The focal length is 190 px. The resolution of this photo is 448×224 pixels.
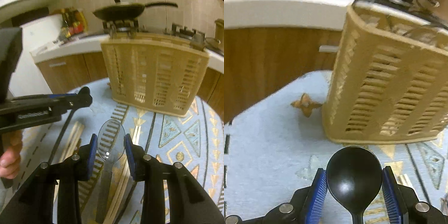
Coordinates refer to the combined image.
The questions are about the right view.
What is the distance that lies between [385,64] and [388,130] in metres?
0.10

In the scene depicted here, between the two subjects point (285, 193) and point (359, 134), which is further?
point (359, 134)

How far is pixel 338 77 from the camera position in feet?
0.61

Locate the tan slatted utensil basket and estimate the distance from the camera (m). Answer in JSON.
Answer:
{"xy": [400, 90], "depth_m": 0.167}

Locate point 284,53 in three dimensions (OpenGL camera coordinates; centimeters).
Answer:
(-10.0, 11.4, -33.5)

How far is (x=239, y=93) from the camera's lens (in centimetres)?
37.9

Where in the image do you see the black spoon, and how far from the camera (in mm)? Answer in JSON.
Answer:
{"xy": [353, 179], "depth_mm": 111}

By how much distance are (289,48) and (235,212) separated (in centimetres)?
28.4

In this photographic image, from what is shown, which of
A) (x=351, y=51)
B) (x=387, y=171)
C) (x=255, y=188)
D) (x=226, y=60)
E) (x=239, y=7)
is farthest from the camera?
(x=226, y=60)

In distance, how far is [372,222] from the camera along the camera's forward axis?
6.51 inches

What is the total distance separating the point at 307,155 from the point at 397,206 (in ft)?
0.47

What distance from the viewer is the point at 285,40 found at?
313mm

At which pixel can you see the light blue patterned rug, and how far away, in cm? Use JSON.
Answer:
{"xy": [259, 145], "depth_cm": 20.3}

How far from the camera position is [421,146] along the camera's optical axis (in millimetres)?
248

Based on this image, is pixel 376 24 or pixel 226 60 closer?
pixel 376 24

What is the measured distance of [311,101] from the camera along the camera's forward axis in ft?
0.86

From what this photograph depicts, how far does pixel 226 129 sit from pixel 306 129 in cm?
10.5

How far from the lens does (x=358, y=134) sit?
21.7cm

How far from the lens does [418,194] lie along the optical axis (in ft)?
0.64

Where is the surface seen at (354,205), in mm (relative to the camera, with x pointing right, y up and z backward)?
(11, -57, -102)
